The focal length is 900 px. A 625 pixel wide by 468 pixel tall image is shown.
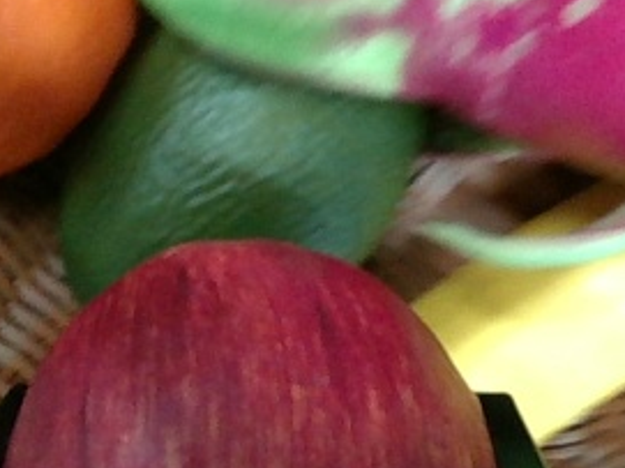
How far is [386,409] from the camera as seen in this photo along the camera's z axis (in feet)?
0.38

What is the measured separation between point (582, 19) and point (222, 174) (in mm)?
67

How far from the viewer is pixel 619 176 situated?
15.6 centimetres

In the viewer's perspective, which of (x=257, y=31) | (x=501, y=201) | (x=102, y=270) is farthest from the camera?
(x=501, y=201)

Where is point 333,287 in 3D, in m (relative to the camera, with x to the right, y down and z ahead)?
(0.003, 0.007, 0.126)

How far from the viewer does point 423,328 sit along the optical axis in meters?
0.13

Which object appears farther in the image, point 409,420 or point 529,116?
point 529,116

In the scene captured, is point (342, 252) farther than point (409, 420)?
Yes

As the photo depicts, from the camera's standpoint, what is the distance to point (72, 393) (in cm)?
11.7

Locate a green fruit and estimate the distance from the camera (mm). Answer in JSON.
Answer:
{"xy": [231, 162], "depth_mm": 158}

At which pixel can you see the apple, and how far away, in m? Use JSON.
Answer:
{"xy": [245, 443], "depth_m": 0.108}

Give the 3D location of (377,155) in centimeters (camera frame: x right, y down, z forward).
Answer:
(1.2, -1.5, 16.8)

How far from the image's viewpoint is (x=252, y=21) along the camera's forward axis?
0.461 feet

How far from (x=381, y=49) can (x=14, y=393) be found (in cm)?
8.2

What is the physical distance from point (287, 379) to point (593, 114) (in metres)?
0.07

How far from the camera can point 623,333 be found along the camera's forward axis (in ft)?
0.60

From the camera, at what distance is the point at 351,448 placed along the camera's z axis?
0.11m

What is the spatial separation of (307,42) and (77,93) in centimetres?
4.3

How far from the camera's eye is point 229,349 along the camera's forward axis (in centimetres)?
11.4
